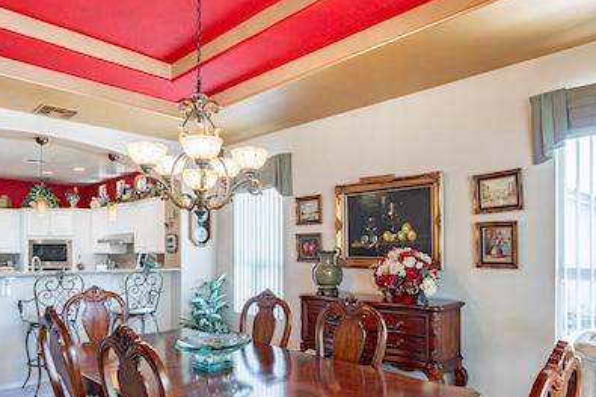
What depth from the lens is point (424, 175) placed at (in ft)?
12.1

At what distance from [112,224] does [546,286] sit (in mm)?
6932

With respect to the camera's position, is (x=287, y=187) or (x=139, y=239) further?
(x=139, y=239)

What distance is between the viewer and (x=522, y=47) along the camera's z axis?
9.99 feet

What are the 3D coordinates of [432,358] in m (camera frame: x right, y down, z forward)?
(0.94, 1.12, 2.99)

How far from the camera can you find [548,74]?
3.13 meters

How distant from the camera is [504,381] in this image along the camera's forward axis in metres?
3.11

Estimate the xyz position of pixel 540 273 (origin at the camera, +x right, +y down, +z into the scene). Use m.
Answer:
(1.70, 0.53, 3.05)

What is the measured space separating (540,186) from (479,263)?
0.69 m

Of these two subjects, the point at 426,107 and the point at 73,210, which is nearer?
the point at 426,107

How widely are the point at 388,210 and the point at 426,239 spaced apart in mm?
441

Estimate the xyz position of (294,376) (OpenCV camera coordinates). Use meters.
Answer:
(-0.01, 0.86, 2.04)

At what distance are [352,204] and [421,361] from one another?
1.64 meters

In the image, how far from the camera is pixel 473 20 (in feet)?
8.84

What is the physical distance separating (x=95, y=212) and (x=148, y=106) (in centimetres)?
478

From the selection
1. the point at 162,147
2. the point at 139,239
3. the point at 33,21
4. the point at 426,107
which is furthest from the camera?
the point at 139,239

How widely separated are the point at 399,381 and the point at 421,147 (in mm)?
2270

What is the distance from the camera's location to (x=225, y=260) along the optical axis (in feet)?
18.2

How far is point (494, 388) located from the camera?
10.3 ft

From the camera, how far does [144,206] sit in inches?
269

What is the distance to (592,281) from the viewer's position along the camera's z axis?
2.88m

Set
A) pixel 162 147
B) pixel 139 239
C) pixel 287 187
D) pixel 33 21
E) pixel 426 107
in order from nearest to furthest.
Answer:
pixel 162 147 → pixel 33 21 → pixel 426 107 → pixel 287 187 → pixel 139 239

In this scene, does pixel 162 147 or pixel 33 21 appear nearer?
pixel 162 147
